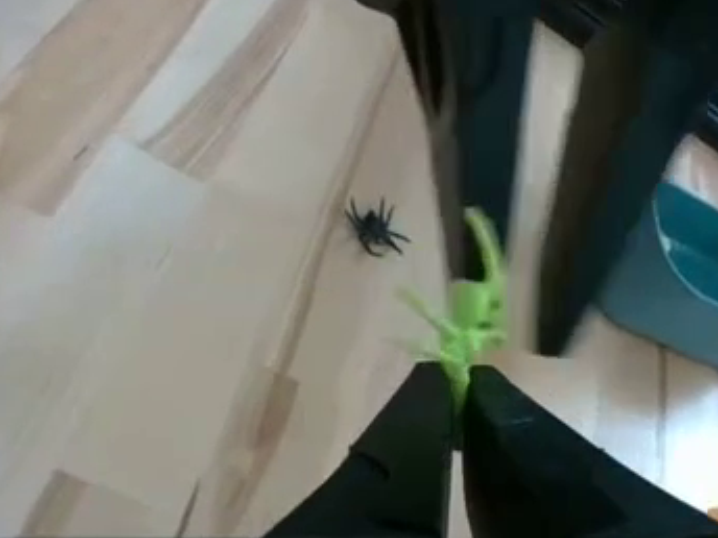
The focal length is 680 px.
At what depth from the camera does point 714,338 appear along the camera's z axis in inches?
14.17

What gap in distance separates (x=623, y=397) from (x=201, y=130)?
0.252m

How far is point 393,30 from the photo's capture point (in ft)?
1.332

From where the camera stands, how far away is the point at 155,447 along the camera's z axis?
23.5 cm

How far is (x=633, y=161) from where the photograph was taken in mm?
106

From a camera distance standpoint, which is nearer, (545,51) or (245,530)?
(245,530)

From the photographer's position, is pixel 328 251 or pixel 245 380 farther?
pixel 328 251

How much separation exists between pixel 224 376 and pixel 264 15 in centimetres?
20.0

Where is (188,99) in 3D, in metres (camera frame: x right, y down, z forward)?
(-0.075, -0.076, 0.311)

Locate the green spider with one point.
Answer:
(466, 343)

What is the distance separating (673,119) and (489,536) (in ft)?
0.231

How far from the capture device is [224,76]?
1.073 ft

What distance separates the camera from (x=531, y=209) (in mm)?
391

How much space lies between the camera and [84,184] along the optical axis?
0.269 meters

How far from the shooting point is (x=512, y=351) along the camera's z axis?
0.332 metres

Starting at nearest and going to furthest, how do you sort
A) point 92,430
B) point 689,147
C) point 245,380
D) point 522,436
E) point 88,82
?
1. point 522,436
2. point 92,430
3. point 245,380
4. point 88,82
5. point 689,147

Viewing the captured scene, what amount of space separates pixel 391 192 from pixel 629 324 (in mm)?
152

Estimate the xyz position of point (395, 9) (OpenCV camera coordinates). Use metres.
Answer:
(0.008, -0.054, 0.142)
